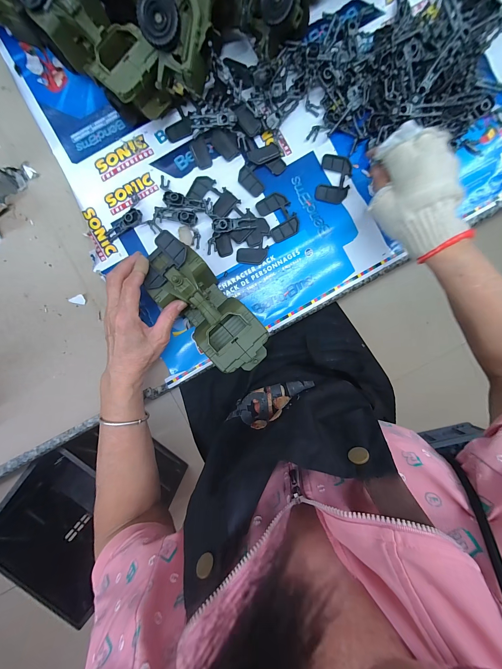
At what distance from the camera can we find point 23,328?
0.39 meters

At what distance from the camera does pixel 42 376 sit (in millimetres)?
390

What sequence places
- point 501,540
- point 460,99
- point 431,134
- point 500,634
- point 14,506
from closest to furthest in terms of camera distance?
point 500,634
point 501,540
point 431,134
point 460,99
point 14,506

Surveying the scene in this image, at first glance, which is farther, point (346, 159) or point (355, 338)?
point (355, 338)

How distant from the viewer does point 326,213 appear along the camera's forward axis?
0.38 meters

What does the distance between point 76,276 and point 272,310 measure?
0.30m

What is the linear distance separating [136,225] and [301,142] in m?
0.27

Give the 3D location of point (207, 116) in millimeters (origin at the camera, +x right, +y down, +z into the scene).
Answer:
(-61, -308, 361)

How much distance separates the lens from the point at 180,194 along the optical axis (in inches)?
14.28

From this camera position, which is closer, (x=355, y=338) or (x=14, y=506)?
(x=355, y=338)

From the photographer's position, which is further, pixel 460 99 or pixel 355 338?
pixel 355 338

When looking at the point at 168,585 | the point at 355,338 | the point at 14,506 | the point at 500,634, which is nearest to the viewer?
the point at 500,634

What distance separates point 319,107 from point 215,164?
6.72 inches

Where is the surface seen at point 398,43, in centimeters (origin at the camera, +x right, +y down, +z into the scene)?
(18.5, -36.3, 31.9)

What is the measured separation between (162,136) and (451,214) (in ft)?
1.31

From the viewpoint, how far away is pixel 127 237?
38.3 centimetres

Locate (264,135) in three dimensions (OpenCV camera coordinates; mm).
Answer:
(20, -294, 377)

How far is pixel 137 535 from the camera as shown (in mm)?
265

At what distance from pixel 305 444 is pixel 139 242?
1.166 ft

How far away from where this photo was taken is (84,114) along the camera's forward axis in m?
0.38

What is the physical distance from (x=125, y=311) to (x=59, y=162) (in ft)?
0.93

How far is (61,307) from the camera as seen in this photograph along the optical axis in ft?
1.27

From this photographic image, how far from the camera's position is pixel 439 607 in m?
0.12
